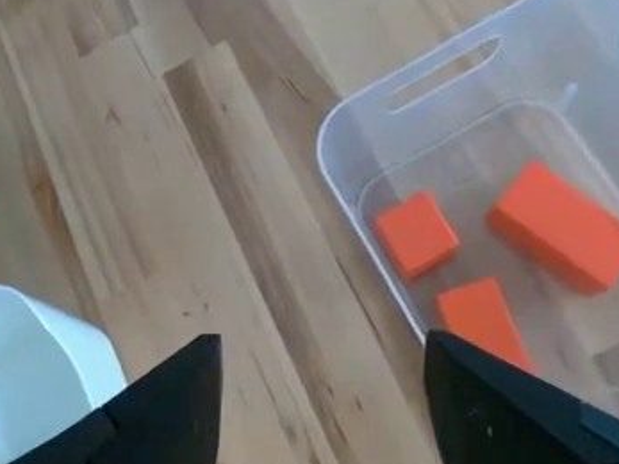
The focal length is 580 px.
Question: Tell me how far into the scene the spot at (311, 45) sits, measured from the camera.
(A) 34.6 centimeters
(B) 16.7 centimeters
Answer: (A)

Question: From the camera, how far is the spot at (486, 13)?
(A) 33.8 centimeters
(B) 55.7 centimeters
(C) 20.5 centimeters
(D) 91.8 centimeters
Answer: (A)

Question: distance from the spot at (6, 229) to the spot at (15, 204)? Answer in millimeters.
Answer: 16 millimeters

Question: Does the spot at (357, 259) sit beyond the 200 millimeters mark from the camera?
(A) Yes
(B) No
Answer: (A)

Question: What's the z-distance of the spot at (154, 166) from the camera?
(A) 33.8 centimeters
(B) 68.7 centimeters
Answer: (A)

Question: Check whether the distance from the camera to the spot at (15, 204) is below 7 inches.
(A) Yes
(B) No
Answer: (B)

